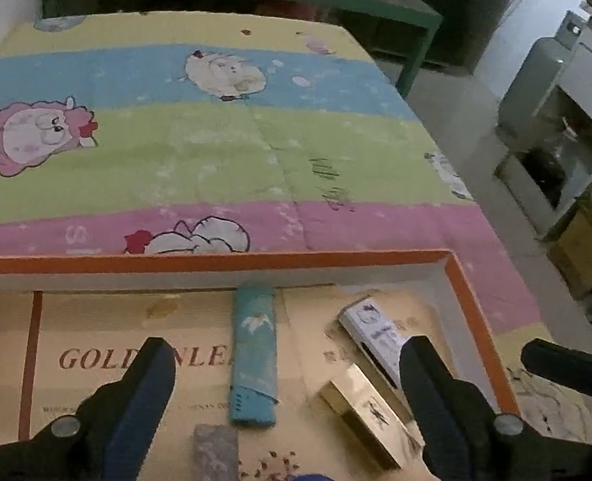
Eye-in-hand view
From where the camera is, is the shallow cardboard tray at [215, 262] the more distant one compared to the gold lighter at [362, 414]? Return a boolean. -> true
Would you say the teal lighter at [253, 357] sits under 9 cm away from the camera? Return a boolean. -> false
Kindly provide the distance between the teal lighter at [253, 357] and the surface at [20, 6]. No need to be exact. Reply in plain English. -> Estimated: 60 cm.
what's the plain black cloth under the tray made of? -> the cloth isn't plain black, it has colorful stripes with cartoon animals on it.
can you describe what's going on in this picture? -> a black gripper is hovering over a shallow box with an orange-brown rim that holds a few small items. the box sits on a surface with a bright, cartoon-patterned covering, and some furniture and floor show in the background.
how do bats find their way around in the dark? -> many bats make high-pitched sounds and listen for the echoes.
If you stretched a string from the shallow cardboard tray at [215, 262] straight to the gold lighter at [362, 414], how long would it be? No need to be exact. Reply in plain English. -> Close to 11 cm.
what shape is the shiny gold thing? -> a rectangular block
